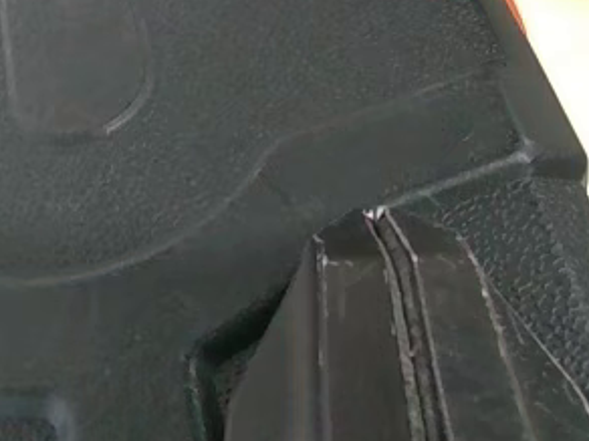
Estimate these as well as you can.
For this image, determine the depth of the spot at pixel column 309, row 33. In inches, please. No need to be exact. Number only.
5
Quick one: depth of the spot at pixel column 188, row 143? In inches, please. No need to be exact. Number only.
4
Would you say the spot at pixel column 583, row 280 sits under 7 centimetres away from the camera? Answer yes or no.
no
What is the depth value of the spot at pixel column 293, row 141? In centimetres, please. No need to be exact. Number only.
11
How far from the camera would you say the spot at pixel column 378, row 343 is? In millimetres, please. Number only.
70
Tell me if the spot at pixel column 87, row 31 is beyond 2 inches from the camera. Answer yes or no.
yes
